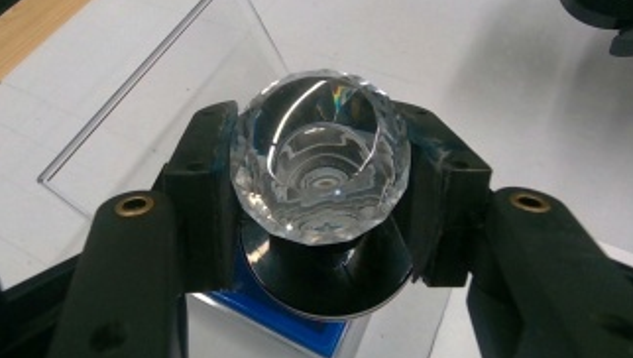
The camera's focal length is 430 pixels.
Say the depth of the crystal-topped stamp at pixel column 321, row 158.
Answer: 4.0 in
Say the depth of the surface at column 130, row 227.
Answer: 2.8 in
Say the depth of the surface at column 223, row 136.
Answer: 3.7 in
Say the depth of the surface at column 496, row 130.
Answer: 10.5 in
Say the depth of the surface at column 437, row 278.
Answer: 3.6 in
